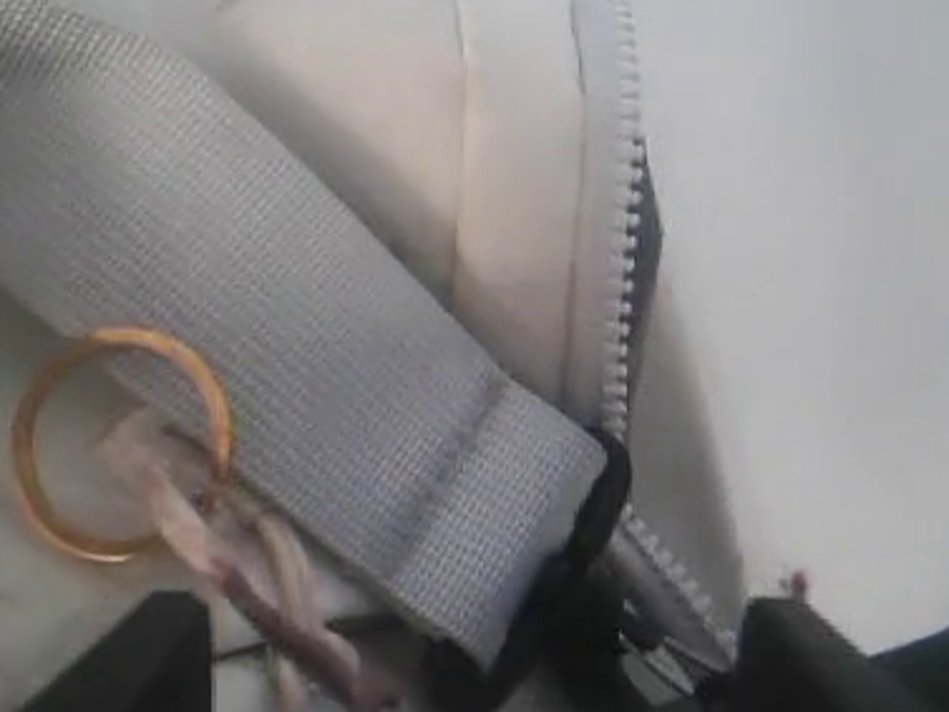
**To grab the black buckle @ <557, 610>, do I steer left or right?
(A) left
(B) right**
(B) right

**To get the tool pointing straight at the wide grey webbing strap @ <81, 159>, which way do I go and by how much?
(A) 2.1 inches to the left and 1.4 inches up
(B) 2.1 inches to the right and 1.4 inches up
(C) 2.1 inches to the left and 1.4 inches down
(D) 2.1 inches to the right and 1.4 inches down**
(A) 2.1 inches to the left and 1.4 inches up

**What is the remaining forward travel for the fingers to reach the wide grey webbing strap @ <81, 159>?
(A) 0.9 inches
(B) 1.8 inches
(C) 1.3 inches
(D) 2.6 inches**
(D) 2.6 inches

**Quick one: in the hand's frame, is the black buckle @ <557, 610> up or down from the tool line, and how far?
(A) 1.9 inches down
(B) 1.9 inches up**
(A) 1.9 inches down

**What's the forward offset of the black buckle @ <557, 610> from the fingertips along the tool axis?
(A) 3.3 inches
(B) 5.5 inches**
(A) 3.3 inches

